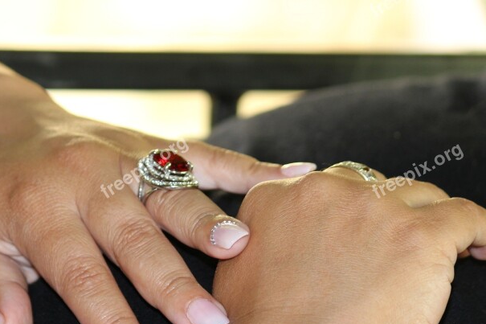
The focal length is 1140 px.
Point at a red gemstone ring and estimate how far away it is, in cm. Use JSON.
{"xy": [164, 173], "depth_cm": 45.2}
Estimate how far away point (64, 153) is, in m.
0.458
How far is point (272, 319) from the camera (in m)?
0.396
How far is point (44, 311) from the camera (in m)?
0.448
